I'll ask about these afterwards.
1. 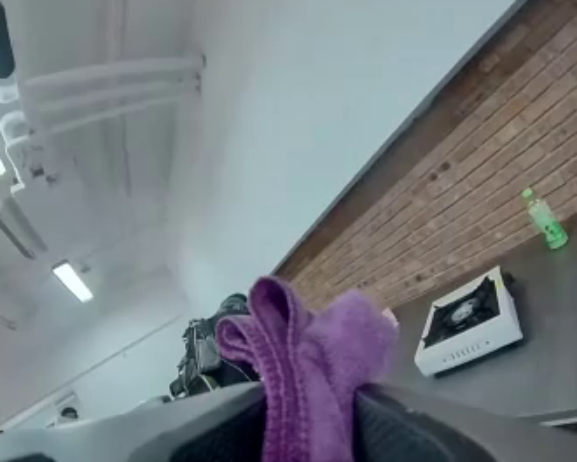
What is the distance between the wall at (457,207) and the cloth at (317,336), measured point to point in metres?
1.16 metres
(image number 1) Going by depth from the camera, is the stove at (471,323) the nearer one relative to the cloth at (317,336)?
no
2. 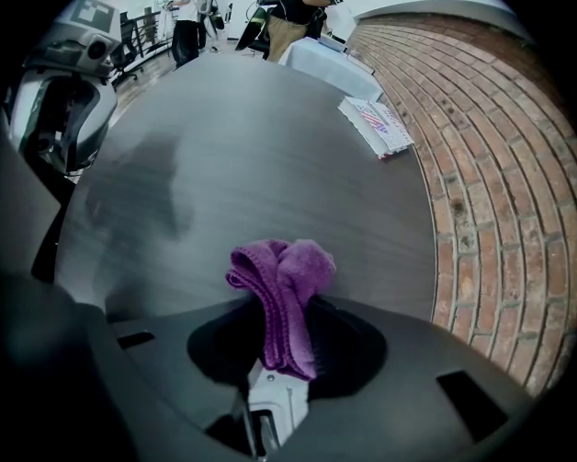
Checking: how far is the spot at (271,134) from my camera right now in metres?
0.19 metres
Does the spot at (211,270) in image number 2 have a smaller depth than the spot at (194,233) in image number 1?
yes
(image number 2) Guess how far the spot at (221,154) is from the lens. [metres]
0.16 metres
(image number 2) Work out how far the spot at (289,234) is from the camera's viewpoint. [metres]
0.17 metres
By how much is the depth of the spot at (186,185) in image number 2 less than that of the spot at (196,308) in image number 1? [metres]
4.32 metres
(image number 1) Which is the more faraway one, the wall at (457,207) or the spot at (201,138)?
the spot at (201,138)
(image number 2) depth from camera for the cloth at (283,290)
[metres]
0.09 metres
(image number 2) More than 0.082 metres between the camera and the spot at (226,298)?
yes
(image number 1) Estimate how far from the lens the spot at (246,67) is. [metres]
1.43 metres
